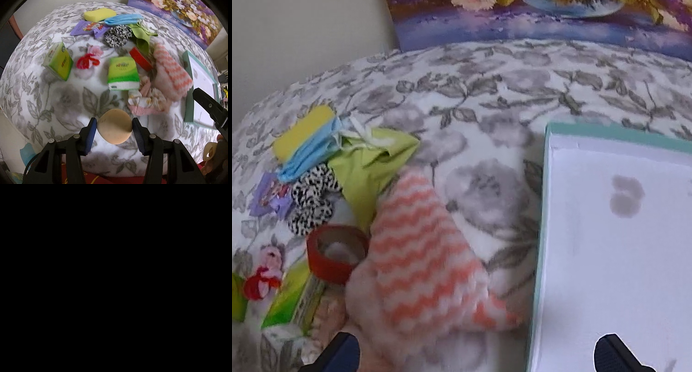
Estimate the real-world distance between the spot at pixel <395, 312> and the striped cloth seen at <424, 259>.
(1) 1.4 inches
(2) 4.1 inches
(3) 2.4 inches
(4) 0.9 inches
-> (1)
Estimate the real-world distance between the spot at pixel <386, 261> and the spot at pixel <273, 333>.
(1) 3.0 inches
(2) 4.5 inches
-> (2)
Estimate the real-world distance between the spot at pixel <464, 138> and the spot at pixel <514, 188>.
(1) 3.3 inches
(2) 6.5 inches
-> (1)
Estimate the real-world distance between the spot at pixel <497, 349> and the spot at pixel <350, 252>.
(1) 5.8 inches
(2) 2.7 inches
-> (1)
